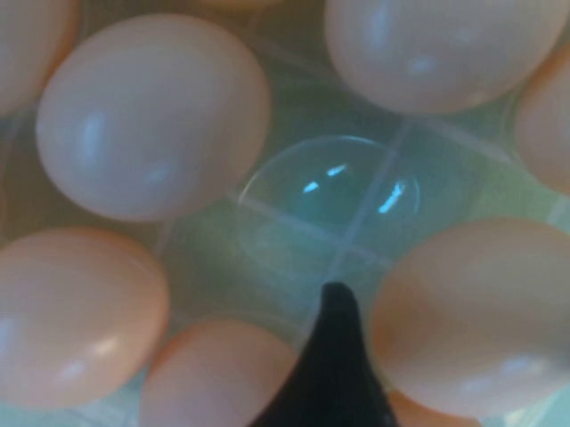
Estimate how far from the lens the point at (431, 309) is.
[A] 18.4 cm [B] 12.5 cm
[B] 12.5 cm
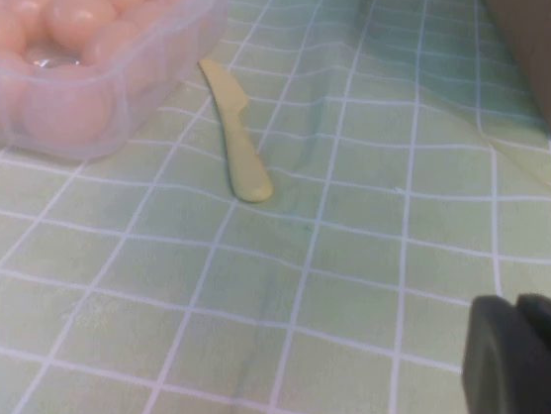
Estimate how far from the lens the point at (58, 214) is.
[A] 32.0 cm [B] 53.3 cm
[A] 32.0 cm
